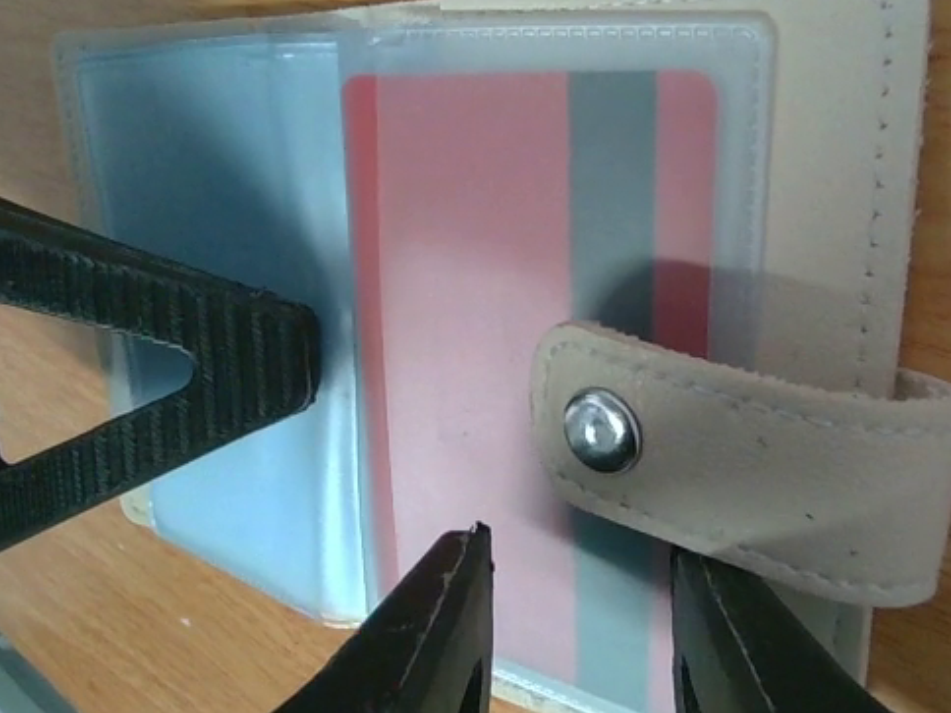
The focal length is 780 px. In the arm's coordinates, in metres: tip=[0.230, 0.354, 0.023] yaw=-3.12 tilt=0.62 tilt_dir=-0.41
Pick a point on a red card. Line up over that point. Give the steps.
Red card: at (464, 344)
Spot straight below the gripper: (599, 556)
Gap right in the image ≈ -0.020 m
Gap up in the image ≈ 0.025 m
Image right, in the arm's axes = (cos(yaw), sin(yaw)) = (cos(-3.12), sin(-3.12)) = (-1.000, -0.022)
Image up, in the arm's axes = (-sin(yaw), cos(yaw)) = (0.022, -1.000)
Move = gap right × image right + gap up × image up = -0.020 × (-1.000, -0.022) + 0.025 × (0.022, -1.000) = (0.021, -0.025) m
New position = tip + move = (0.230, 0.354) + (0.021, -0.025) = (0.251, 0.329) m
Distance to move = √(0.021² + (-0.025)²) = 0.033 m
Lined up before moving (within 0.02 m)? 0.033 ≥ 0.02, so no
